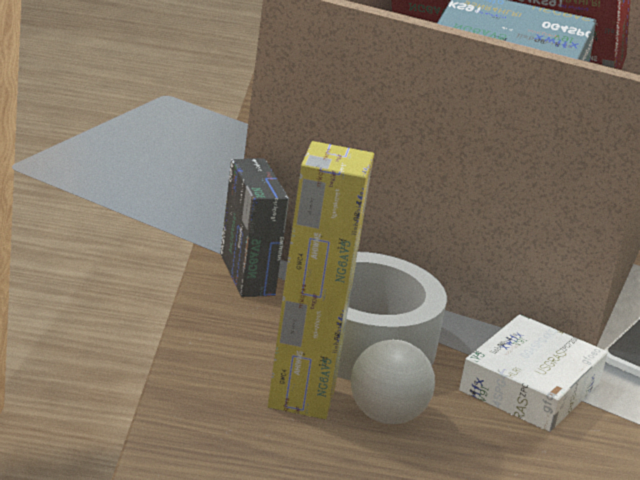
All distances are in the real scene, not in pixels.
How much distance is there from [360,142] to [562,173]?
0.155 metres

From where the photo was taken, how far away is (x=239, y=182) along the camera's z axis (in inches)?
44.25

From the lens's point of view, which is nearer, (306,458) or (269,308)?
(306,458)

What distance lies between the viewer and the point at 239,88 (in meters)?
3.239

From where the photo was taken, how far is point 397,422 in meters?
0.990

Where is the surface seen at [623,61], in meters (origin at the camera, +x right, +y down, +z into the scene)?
(0.281, -0.165, 1.370)

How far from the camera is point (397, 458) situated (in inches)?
38.30

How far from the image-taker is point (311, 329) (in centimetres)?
97.1

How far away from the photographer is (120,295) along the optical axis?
2.396 metres

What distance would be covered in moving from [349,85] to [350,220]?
0.204 m

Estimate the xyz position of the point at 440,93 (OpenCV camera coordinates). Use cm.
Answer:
(8.8, -10.7, 108.3)

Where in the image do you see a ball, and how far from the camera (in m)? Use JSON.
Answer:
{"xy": [392, 382], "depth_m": 0.973}

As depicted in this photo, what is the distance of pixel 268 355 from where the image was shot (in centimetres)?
106.3

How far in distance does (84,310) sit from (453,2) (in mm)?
1266

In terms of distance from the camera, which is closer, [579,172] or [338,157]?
[338,157]

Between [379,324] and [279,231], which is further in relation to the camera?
[279,231]

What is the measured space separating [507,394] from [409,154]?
200 millimetres

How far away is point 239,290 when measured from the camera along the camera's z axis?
1.132m
